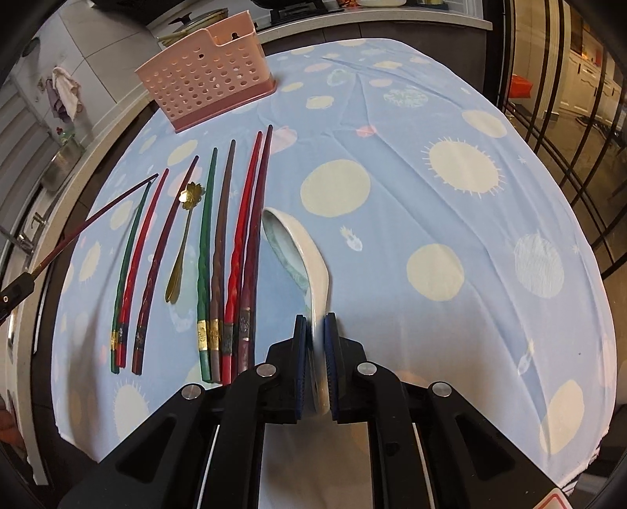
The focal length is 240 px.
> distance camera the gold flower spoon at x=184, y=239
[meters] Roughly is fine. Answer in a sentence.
Looking through the camera, the gold flower spoon at x=184, y=239 is about 0.19 meters away.
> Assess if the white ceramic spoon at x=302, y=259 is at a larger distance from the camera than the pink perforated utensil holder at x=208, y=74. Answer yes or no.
No.
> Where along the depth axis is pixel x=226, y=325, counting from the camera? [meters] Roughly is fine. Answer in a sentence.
Measured from the camera, pixel x=226, y=325 is 0.14 meters away.
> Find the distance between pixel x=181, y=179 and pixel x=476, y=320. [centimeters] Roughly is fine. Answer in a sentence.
The direct distance between pixel x=181, y=179 and pixel x=476, y=320 works out to 30 centimeters.
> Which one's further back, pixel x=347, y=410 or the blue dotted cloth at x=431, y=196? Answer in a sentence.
Measured from the camera, the farther of pixel x=347, y=410 and the blue dotted cloth at x=431, y=196 is the blue dotted cloth at x=431, y=196.
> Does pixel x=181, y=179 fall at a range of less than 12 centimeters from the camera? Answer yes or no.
No.
